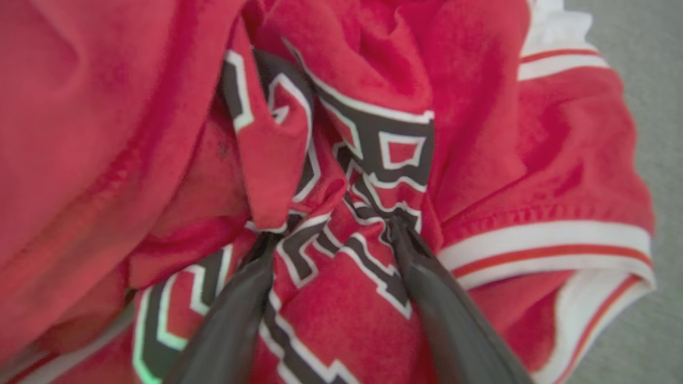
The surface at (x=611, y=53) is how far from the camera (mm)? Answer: Maybe 139 mm.
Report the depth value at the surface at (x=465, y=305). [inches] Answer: The depth is 2.5 in.
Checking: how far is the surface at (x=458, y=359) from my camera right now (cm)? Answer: The camera is 5.8 cm from the surface at (x=458, y=359).
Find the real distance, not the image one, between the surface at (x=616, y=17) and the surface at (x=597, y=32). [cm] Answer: Straight line: 2.4 cm.
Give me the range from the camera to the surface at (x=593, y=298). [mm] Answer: Depth: 94 mm.
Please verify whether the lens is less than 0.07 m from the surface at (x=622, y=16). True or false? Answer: False.
